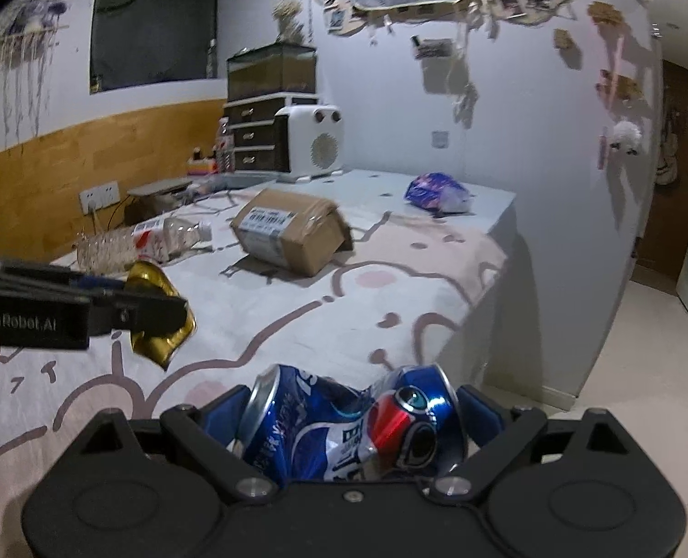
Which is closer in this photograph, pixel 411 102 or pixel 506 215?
pixel 506 215

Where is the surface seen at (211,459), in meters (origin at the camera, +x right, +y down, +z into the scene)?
(-0.029, 0.038, 0.062)

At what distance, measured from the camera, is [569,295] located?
0.930 meters

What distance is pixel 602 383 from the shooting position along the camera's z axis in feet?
3.723

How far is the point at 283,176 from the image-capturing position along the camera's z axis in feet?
3.215

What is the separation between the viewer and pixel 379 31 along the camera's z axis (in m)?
0.945

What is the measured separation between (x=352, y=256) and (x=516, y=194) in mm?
736

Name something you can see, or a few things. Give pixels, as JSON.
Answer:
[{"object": "crushed blue cola can", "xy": [349, 427]}]

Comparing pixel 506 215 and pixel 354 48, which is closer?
pixel 506 215

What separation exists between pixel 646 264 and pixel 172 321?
341.1 centimetres

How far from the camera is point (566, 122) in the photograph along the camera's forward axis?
74.9cm

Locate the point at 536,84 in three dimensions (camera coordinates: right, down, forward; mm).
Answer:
(546, -580, 754)

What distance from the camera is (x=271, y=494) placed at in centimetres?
5.2

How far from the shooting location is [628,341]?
1366 millimetres

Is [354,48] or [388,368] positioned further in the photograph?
[354,48]

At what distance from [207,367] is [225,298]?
119 mm

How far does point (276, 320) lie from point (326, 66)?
1.164 meters

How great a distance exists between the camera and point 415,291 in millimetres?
362
